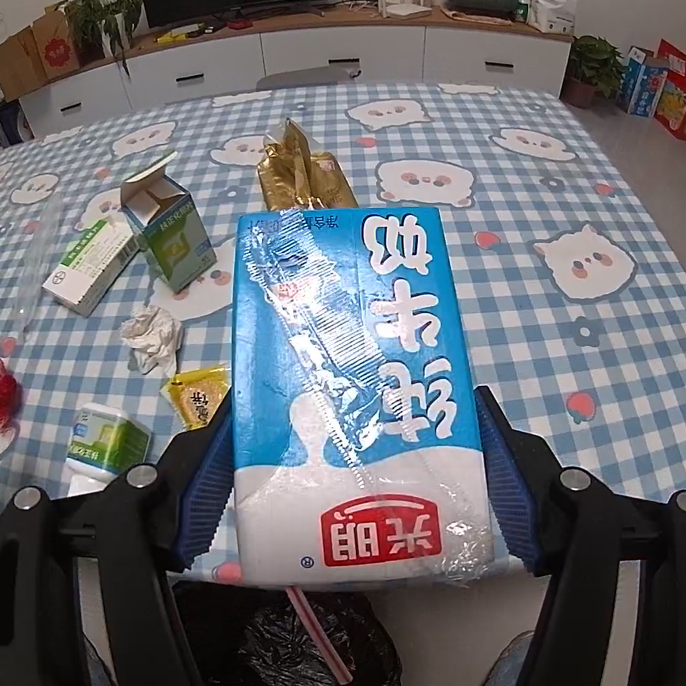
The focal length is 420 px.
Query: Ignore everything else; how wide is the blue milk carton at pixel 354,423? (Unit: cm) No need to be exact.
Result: 6
